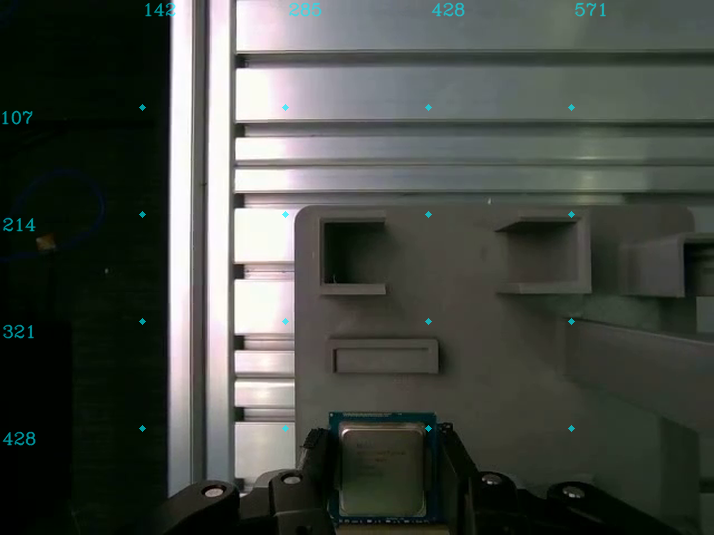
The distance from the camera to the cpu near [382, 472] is 0.147 metres.
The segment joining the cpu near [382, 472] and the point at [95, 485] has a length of 1.233 metres.
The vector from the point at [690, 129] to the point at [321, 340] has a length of 0.237 metres.
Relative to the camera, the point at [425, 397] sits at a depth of 0.237 metres.
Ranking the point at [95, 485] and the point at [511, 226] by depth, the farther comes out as the point at [95, 485].
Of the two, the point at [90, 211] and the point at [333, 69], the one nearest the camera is the point at [333, 69].
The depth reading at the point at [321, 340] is 0.238 metres.
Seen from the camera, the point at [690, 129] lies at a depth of 0.245 metres.
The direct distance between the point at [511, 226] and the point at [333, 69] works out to 0.132 metres.
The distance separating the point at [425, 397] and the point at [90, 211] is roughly 1.146 metres.
